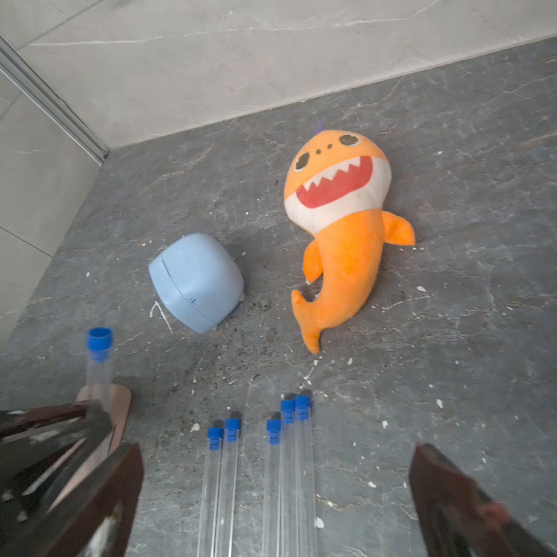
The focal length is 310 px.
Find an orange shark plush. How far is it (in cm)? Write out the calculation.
Position in the image: (340, 172)
Opposite edges: (343, 131), (356, 313)
Size in the image = √((356 − 343)² + (313 − 131)²) = 182 px
Real size ≈ 18.2 cm
Depth = focal length × real size ÷ size in the image = 310 × 18.2 ÷ 182 = 31.0 cm
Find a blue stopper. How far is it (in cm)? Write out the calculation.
Position in the image: (99, 339)
Opposite edges: (100, 327), (100, 362)
Size in the image = 362 − 327 = 35 px
Real size ≈ 2.3 cm
Depth = focal length × real size ÷ size in the image = 310 × 2.3 ÷ 35 = 20.4 cm
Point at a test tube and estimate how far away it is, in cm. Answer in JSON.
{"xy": [214, 434], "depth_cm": 33.2}
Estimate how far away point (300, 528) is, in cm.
27.5
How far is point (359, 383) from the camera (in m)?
0.308
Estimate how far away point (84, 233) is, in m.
0.649
